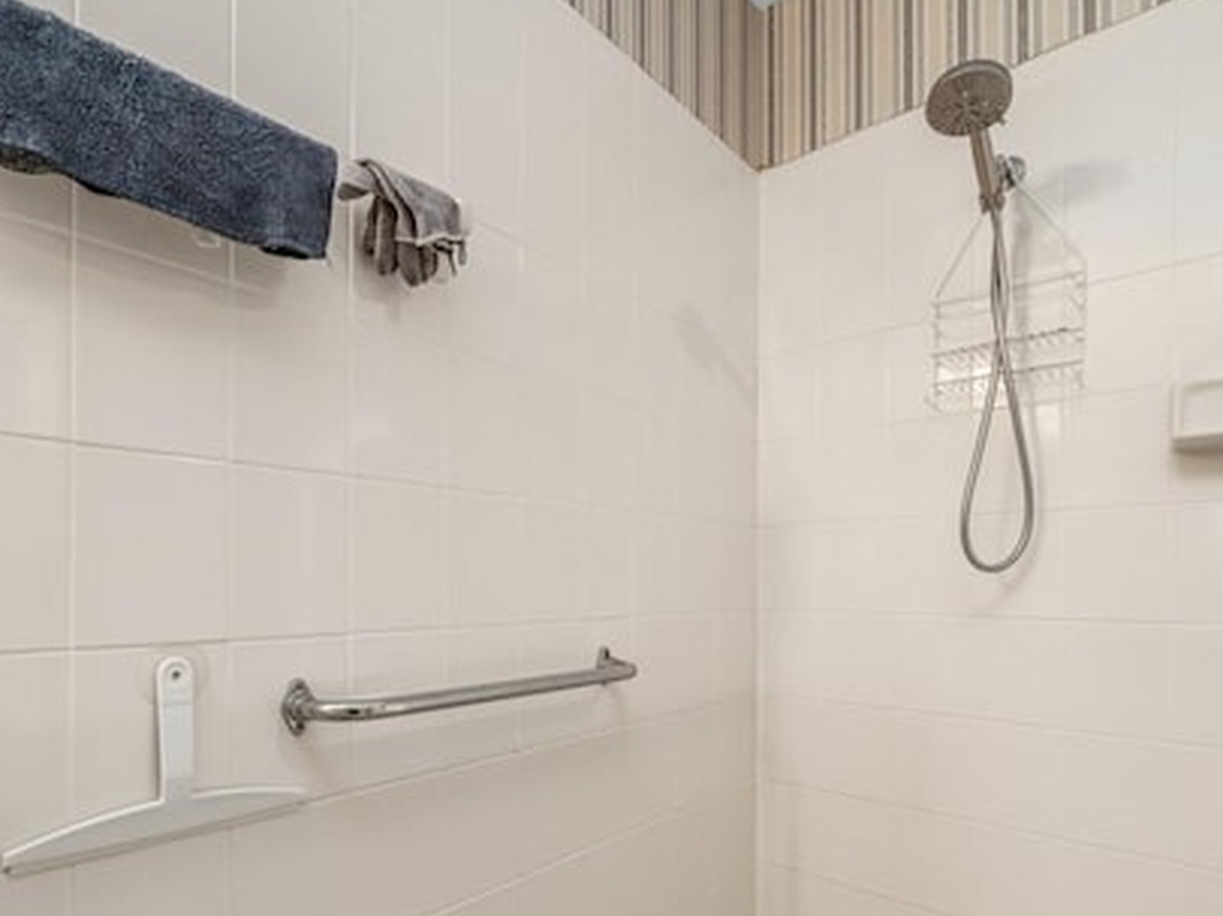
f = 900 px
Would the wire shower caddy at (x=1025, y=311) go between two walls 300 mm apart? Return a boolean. True
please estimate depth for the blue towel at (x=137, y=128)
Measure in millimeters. 806 mm
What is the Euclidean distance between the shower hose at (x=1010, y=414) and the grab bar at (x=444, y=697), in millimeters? 997 mm
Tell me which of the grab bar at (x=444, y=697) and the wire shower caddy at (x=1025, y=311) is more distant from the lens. The wire shower caddy
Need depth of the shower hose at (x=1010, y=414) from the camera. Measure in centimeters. 141.3 cm
